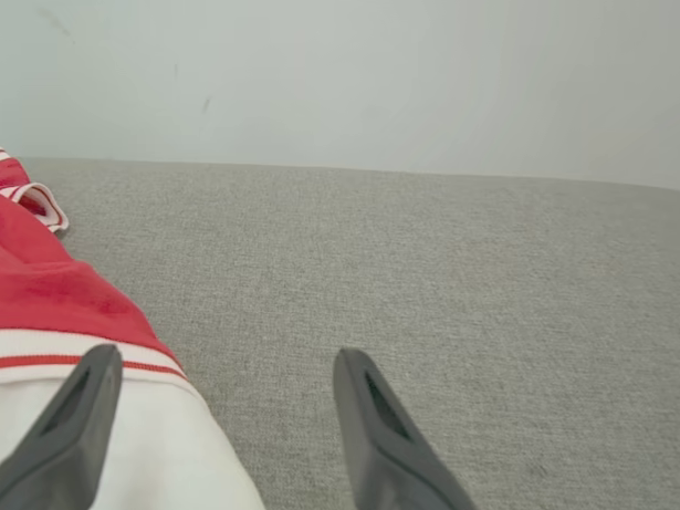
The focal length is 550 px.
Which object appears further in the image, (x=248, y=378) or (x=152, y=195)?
(x=152, y=195)

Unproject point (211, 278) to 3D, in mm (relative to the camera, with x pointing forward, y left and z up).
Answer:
(257, 62, -11)

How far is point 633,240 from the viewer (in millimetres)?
367

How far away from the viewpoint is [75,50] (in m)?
0.554

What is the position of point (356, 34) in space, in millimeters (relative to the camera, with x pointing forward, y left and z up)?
(582, -15, 225)

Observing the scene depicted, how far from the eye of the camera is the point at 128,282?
0.246m

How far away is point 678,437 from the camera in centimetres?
22.1

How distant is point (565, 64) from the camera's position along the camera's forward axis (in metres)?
0.622

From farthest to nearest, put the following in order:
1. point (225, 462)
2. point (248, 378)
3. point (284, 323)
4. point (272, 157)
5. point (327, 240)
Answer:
point (272, 157) > point (327, 240) > point (284, 323) > point (248, 378) > point (225, 462)

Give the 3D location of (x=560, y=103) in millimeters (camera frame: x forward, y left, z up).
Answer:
(641, -230, 161)

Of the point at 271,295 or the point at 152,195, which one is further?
the point at 152,195

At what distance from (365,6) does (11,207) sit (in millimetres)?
453

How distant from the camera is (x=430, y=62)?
0.605 m

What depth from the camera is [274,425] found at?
19.0 cm

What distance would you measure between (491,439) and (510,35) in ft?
1.654

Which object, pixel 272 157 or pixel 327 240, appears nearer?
pixel 327 240

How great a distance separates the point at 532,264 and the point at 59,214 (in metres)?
0.260

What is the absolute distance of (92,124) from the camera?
594mm

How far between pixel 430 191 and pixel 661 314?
163mm

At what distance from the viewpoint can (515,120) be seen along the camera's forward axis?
64.5 cm

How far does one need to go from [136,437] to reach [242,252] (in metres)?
0.153

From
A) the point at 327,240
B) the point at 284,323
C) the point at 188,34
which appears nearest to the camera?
the point at 284,323

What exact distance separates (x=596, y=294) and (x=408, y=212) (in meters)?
0.114
